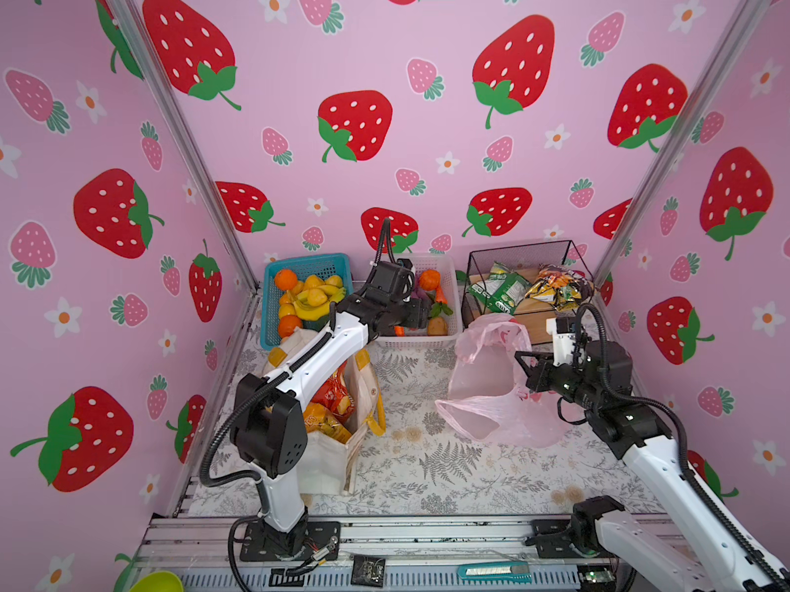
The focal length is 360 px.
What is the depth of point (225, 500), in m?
0.811
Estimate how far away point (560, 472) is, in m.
0.847
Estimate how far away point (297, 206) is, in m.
1.063
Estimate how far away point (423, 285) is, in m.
1.183
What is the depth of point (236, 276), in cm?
119.7
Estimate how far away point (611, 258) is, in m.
1.166
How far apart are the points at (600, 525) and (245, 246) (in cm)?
116.7
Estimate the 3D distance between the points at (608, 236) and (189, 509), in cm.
136.1
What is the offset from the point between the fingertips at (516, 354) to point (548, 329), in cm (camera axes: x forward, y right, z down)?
-7.8, 3.7, -5.5
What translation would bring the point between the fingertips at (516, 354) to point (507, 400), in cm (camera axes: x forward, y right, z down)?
-4.9, -3.2, 8.8
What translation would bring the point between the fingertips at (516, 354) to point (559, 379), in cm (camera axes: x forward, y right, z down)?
-11.1, 4.5, 3.5
